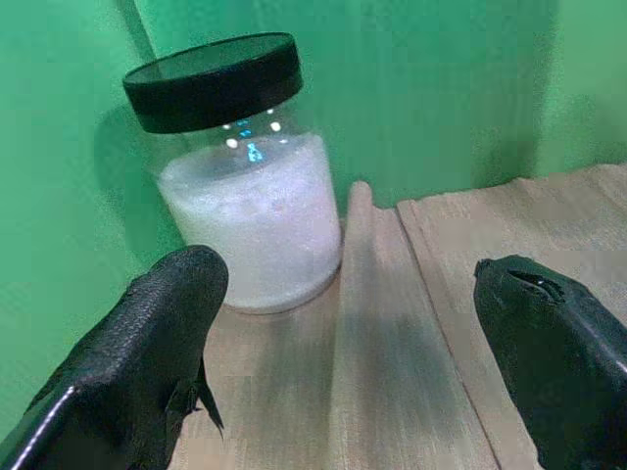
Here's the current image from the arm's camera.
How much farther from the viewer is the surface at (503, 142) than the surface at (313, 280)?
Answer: The gap is 5.4 centimeters.
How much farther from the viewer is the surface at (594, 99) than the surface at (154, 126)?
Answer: The gap is 11.9 centimeters.
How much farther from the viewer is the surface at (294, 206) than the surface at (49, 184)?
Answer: The gap is 4.7 centimeters.
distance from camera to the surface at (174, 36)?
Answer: Its depth is about 27.9 centimeters.
